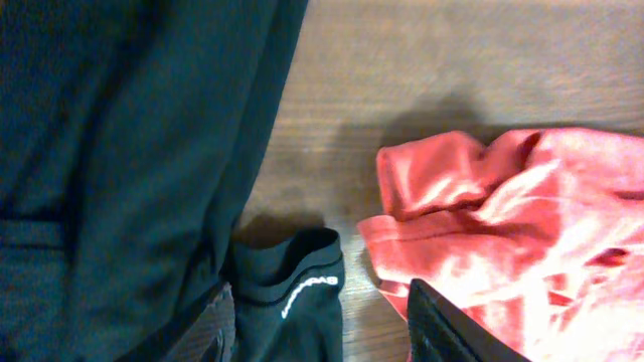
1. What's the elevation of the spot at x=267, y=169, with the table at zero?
0.0 centimeters
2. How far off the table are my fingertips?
13.7 centimeters
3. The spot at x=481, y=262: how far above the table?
6.7 centimeters
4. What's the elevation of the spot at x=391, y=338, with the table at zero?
0.0 centimeters
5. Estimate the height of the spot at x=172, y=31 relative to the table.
2.3 centimeters
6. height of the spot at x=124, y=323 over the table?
2.1 centimeters
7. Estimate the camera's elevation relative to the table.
22.5 centimeters
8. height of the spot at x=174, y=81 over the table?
2.1 centimeters
